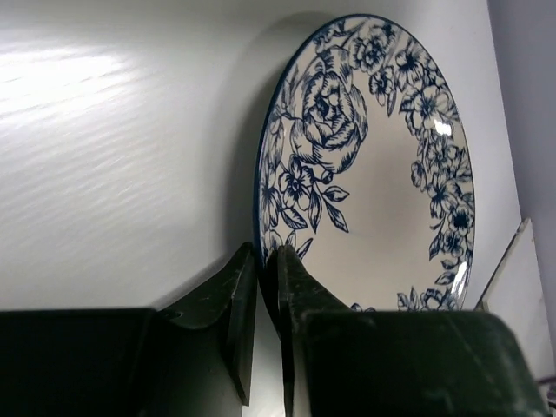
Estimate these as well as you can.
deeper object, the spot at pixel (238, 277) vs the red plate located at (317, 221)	Red plate not visible.
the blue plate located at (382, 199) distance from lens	0.210 m.
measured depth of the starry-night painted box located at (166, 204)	Starry-night painted box not found.
